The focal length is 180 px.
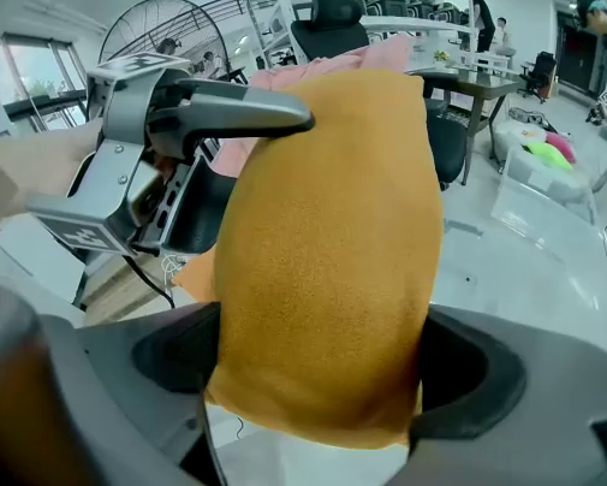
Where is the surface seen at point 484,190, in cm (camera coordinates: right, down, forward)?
(117.0, -29.5, 81.5)

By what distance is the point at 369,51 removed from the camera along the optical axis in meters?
0.244

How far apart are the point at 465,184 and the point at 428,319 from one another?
134.8cm

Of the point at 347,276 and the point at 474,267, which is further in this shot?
the point at 474,267

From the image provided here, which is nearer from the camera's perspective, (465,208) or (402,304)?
(402,304)

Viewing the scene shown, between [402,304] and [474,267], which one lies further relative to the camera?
[474,267]

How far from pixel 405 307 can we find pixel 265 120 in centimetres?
12.2

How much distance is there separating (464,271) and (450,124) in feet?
2.343

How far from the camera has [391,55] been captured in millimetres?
203

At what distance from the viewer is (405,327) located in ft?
0.263

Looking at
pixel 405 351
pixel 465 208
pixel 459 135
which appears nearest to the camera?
pixel 405 351

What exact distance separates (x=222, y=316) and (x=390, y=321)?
0.289 feet

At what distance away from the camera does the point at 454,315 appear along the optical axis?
0.070 meters

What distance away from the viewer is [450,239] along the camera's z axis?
0.757 meters

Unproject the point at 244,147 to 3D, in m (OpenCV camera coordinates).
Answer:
(-0.232, -0.359, 0.619)

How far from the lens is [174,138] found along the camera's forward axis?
0.308 ft

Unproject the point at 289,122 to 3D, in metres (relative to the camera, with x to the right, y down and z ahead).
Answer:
(-0.009, -0.067, 0.087)

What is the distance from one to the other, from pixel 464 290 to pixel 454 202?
21.47 inches

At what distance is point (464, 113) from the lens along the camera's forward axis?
831 millimetres

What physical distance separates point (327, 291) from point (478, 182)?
1.459 metres

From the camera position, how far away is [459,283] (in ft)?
2.110

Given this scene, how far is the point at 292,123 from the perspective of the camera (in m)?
0.088

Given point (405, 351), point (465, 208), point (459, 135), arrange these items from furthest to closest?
point (465, 208) > point (459, 135) > point (405, 351)
